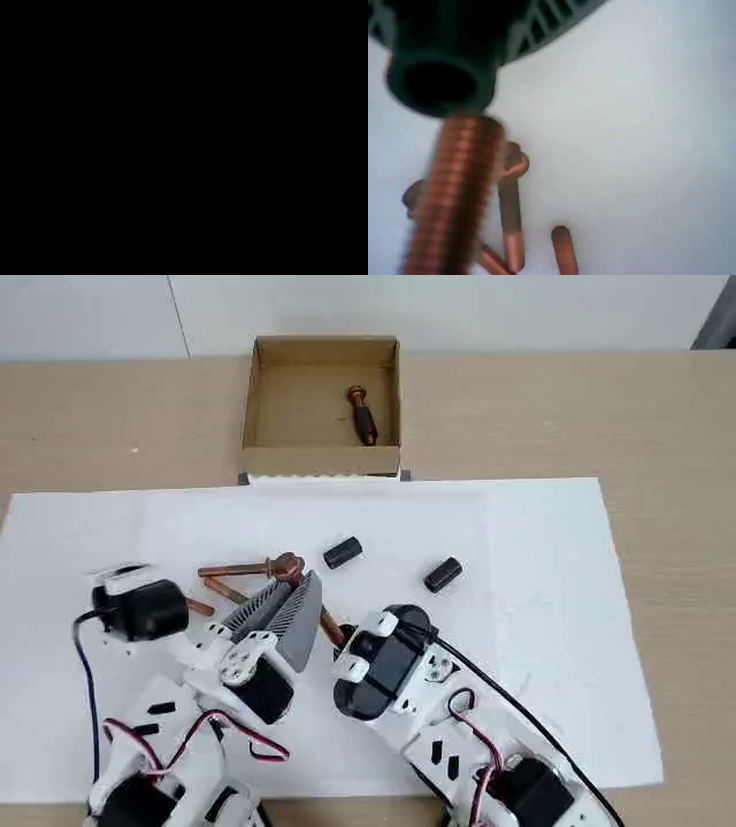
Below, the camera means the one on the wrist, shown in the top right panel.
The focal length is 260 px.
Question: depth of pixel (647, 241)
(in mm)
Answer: 200 millimeters.

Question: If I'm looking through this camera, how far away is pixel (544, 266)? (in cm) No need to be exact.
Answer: 19 centimeters.

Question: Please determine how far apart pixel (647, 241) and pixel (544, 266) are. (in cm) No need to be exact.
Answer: 8 centimeters.

